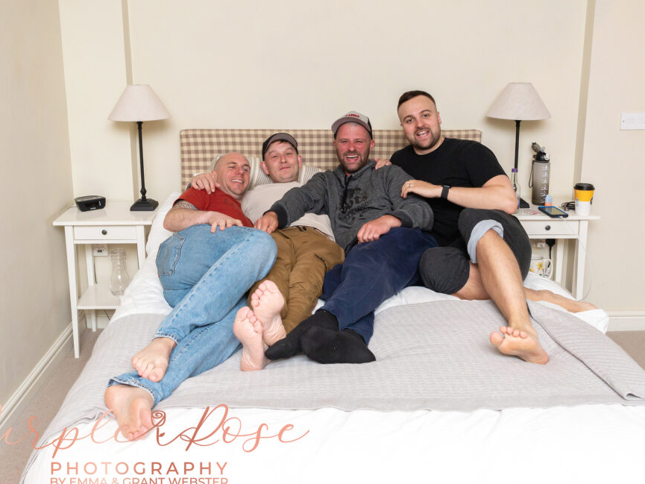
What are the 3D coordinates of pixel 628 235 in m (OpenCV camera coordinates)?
(1.61, -0.04, 3.29)

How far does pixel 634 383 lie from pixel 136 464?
1.17m

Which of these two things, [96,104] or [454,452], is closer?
[454,452]

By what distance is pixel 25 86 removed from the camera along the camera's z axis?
8.75 feet

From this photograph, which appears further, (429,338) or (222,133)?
(222,133)

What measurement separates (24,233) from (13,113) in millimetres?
487

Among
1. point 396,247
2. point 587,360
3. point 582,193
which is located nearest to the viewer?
point 587,360

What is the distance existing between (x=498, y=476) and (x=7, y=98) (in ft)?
7.44

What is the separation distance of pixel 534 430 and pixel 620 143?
2312mm

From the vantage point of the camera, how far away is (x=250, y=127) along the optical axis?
10.8 feet

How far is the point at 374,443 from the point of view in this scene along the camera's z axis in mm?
1331

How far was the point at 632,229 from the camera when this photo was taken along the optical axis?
3277 millimetres

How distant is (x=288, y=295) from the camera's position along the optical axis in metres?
2.02

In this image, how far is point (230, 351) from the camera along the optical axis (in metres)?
1.80

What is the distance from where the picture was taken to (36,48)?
278 cm

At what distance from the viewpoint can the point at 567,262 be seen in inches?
134

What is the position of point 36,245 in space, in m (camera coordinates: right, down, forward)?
(-1.24, 0.02, 2.76)

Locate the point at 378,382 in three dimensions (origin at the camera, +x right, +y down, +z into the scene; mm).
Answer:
(138, 346, 1551)

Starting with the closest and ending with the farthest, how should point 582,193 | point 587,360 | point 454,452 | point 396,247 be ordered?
point 454,452, point 587,360, point 396,247, point 582,193

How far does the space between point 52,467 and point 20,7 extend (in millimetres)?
2041

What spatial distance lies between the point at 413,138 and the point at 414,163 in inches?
4.5

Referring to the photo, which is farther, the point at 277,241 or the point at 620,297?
the point at 620,297

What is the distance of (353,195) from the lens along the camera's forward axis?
8.85ft
